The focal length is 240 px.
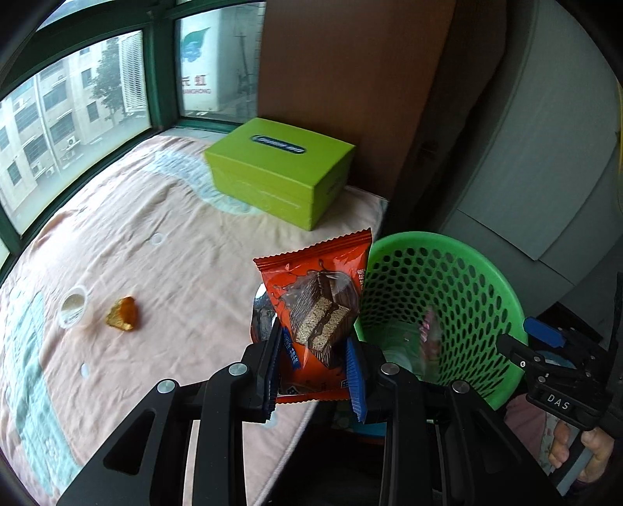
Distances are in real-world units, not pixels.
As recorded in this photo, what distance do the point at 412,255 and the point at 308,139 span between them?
0.820 ft

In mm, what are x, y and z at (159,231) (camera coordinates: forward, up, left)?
(334, 56, 249)

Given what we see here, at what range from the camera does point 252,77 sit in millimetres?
792

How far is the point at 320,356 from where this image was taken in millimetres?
98

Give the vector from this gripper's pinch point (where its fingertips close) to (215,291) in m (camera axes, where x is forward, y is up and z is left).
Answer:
(0.153, 0.002, 0.119)

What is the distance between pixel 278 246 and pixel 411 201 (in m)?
0.598

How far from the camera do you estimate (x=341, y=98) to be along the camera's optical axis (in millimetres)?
322

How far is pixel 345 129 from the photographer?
1.191 ft

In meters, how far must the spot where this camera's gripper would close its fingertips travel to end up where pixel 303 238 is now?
0.230

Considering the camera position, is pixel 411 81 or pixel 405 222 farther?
pixel 405 222

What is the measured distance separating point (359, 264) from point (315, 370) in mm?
54

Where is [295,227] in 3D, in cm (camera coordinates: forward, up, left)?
(36.1, 5.7, 2.3)

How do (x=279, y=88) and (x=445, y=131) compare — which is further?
(x=445, y=131)

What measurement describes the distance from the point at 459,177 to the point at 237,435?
29.51 inches

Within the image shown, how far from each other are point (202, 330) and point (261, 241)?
15.0 centimetres

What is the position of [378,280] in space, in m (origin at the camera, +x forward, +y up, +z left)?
(0.359, -0.023, -0.104)

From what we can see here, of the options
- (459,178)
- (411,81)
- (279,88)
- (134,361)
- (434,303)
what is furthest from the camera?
(459,178)

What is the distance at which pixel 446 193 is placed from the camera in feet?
2.116

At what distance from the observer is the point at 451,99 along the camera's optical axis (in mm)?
442

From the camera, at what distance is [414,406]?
58 millimetres

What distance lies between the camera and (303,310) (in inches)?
4.27

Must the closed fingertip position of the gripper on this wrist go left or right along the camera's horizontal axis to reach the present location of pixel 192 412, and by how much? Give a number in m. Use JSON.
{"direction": "left", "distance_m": 0.040}

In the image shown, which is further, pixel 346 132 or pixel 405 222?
pixel 405 222

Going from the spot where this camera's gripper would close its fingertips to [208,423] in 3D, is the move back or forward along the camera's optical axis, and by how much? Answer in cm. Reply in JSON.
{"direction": "back", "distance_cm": 7.9}

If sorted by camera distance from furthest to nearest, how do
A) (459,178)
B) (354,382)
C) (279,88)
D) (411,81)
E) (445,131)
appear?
1. (459,178)
2. (445,131)
3. (279,88)
4. (411,81)
5. (354,382)

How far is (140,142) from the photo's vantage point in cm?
54.0

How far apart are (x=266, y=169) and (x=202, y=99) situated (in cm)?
80.2
